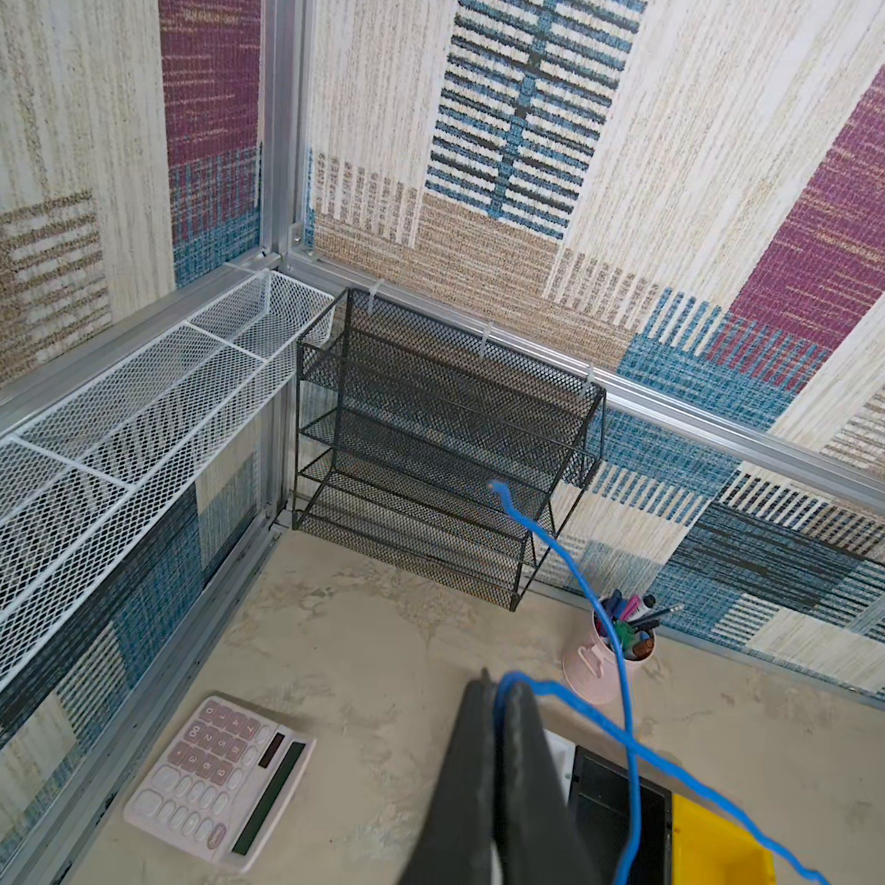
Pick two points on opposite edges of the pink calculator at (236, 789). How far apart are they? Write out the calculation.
Actual size ≈ 14.2 cm
Opposite edges: (164, 753), (282, 812)
Size in pixels = √((282 − 164)² + (812 − 753)²) = 132 px
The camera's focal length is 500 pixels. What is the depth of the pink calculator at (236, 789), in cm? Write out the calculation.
Depth = focal length × actual size / size in pixels = 500 × 14.2 / 132 = 53.8 cm
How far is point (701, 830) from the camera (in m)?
0.578
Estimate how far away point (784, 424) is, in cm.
63.4
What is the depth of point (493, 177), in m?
0.522
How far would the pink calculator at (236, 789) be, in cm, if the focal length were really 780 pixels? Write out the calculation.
Depth = focal length × actual size / size in pixels = 780 × 14.2 / 132 = 83.9 cm
